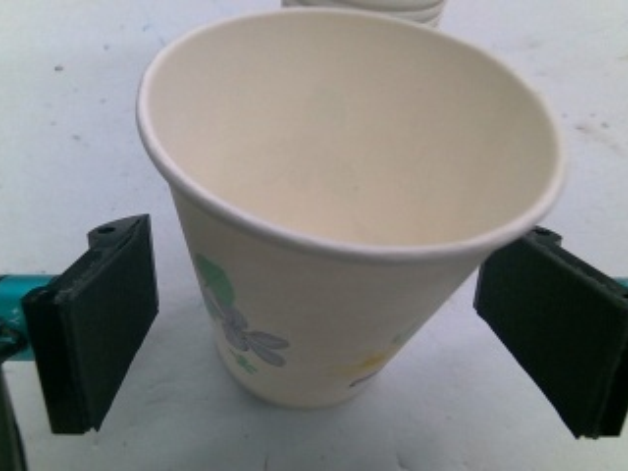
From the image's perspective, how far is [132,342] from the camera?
0.277 feet

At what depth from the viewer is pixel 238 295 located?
0.06m

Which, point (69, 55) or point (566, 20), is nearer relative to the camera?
point (69, 55)

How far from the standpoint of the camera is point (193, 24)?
271 millimetres

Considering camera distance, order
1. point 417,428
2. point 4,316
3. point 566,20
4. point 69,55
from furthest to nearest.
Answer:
point 566,20 → point 69,55 → point 417,428 → point 4,316

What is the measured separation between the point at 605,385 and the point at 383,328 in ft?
0.11

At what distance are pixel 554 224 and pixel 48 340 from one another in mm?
184

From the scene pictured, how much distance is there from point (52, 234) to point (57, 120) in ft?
0.24

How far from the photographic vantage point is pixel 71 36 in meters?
0.24

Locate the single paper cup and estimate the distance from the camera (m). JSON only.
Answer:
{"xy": [344, 207], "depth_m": 0.108}

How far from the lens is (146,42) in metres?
0.25

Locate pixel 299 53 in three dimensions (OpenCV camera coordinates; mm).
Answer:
(-3, -38, 89)

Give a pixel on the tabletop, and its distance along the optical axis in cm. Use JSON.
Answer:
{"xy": [10, 126], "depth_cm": 18.0}

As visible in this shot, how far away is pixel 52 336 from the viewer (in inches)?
2.46

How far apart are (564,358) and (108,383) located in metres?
0.08

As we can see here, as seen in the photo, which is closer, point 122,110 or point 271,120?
point 271,120

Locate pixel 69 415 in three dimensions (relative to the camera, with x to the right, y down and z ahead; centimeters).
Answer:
(-4.0, 3.0, 6.7)

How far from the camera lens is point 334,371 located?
0.08 meters

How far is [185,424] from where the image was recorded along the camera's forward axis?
0.11m
